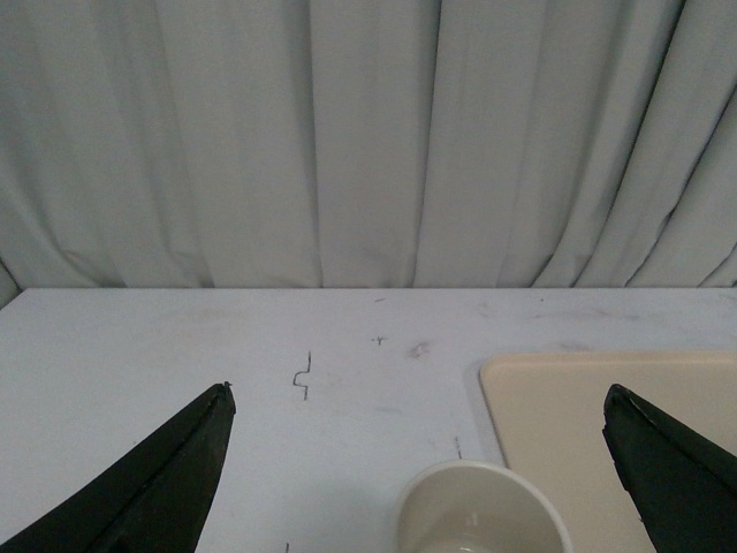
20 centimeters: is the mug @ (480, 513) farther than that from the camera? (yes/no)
Yes
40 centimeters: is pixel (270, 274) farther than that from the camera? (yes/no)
Yes
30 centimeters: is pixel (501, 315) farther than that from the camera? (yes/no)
Yes
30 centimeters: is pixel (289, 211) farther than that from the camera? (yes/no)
Yes
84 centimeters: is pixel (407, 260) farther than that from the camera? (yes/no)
No
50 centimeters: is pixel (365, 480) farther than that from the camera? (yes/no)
No
